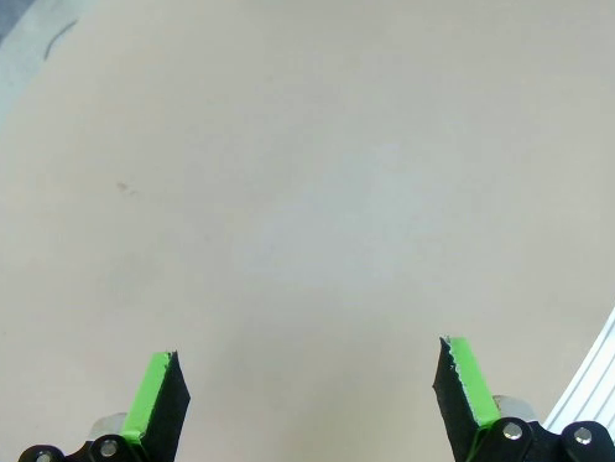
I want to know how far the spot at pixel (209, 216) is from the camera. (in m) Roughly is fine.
0.37 m, roughly.
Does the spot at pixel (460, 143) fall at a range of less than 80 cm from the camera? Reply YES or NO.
YES
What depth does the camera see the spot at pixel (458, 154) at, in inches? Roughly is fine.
The camera is 15 in from the spot at pixel (458, 154).
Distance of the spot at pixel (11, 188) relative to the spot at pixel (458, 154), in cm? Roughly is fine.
approx 43 cm
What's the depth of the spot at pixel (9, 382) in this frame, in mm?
About 357 mm.
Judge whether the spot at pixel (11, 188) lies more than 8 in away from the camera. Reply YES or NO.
YES
